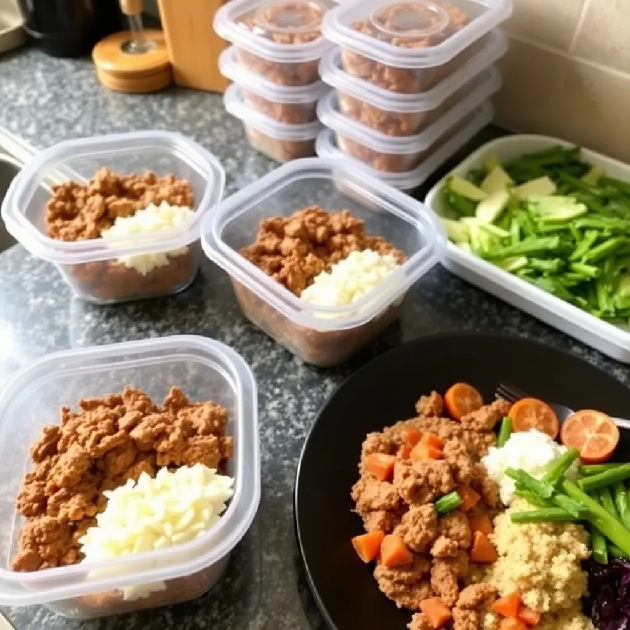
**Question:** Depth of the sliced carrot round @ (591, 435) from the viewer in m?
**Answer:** 0.639

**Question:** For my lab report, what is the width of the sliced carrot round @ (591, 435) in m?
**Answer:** 0.034

